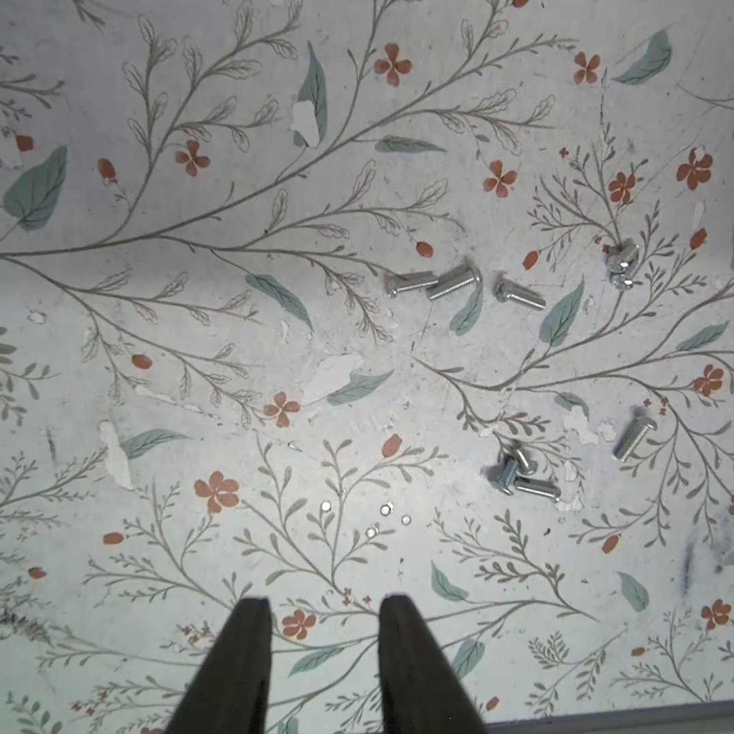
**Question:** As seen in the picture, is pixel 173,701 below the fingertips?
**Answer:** Yes

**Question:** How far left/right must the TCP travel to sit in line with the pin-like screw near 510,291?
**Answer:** Right 7.7 centimeters

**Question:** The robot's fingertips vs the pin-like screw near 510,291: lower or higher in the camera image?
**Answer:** Lower

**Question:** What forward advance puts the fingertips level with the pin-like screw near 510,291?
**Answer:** Approx. 12.8 centimeters

